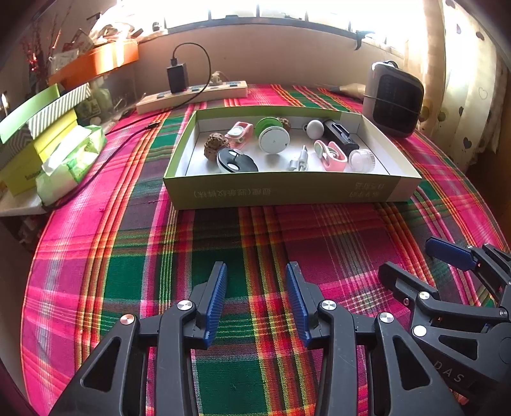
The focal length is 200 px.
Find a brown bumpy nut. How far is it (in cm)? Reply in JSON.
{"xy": [215, 145], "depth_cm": 17.9}
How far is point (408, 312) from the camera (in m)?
0.100
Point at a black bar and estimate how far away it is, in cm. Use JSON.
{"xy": [340, 139], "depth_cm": 20.5}
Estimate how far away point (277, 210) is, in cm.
15.9
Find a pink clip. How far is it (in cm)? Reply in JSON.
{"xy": [331, 155], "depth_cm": 18.3}
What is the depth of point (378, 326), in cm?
5.8
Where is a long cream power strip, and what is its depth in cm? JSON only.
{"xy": [194, 94], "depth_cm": 33.8}
